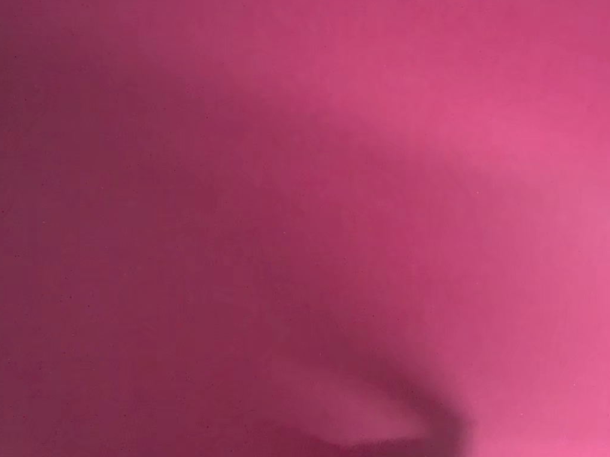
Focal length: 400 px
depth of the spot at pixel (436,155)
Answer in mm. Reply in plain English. 70 millimetres from the camera.
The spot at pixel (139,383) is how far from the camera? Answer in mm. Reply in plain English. I'd estimate 79 millimetres.
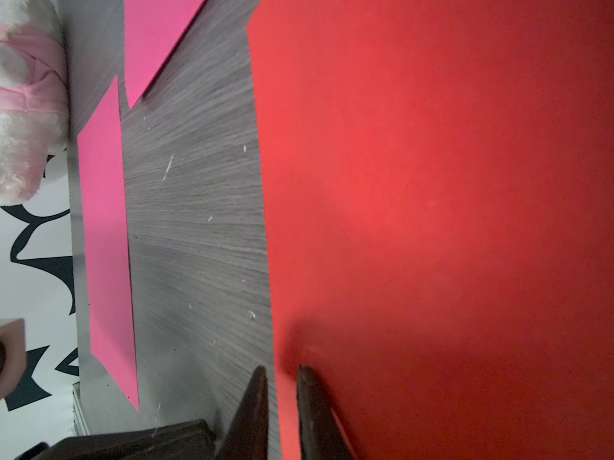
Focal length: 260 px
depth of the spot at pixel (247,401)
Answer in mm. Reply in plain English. 75 millimetres from the camera.
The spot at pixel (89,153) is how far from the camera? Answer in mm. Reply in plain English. I'd estimate 306 millimetres.
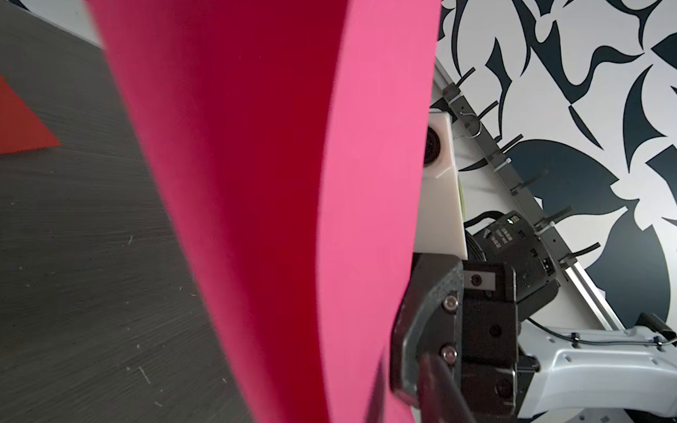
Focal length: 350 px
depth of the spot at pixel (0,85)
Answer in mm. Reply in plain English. 382 millimetres from the camera.
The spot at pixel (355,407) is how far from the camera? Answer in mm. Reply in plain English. I'd estimate 80 millimetres.
